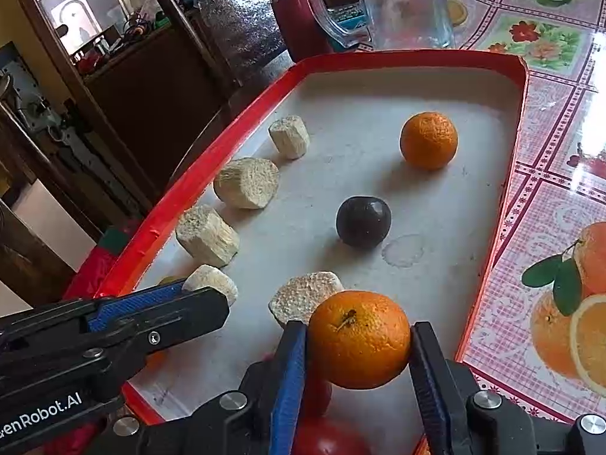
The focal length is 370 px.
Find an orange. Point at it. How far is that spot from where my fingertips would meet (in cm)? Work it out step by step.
Where the fingertips would meet: at (357, 337), depth: about 12.9 cm
Orange: at (360, 333), depth: about 10.6 cm
Ahead = object depth - fingertip depth = 10.6 - 12.9 = -2.3 cm
Right of the fingertips: about 0.1 cm
Down from the fingertips: about -0.8 cm
Total distance = sqrt(ahead^2 + right^2 + down^2) = sqrt((-2.3)^2 + 0.1^2 + (-0.8)^2) = 2.4 cm
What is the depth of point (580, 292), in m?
0.141
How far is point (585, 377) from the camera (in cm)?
11.8
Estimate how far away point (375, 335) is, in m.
0.106
